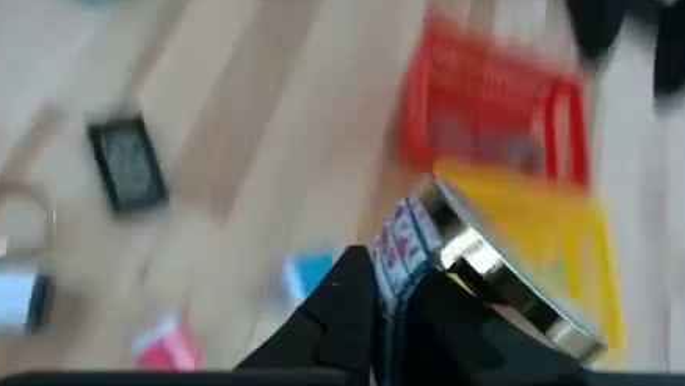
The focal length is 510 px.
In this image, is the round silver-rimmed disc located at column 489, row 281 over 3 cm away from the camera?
yes
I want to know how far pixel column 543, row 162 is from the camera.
43.5 cm
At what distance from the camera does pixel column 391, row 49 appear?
44.0 cm
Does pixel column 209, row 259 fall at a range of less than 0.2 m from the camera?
no
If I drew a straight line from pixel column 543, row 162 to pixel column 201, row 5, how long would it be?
30.6 cm
